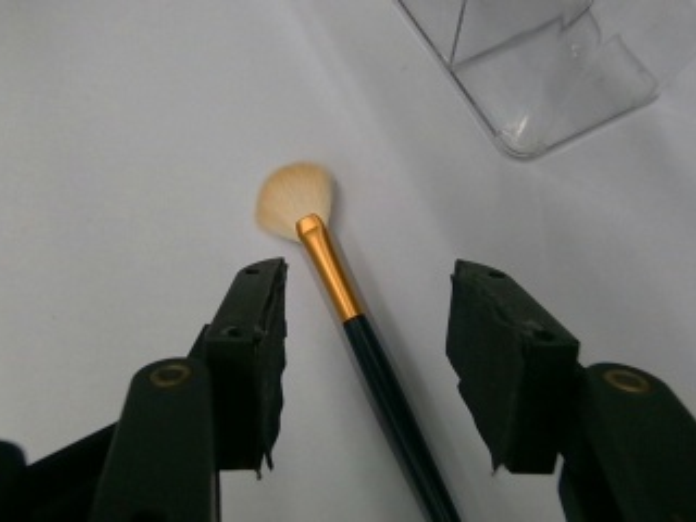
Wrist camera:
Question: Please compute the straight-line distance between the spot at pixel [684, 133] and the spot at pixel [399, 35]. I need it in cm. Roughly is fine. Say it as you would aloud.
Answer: ten centimetres

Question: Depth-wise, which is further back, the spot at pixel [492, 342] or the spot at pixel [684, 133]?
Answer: the spot at pixel [684, 133]

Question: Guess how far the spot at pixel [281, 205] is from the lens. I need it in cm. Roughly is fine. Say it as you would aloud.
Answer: fifteen centimetres

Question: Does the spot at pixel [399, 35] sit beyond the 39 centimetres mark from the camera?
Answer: nope

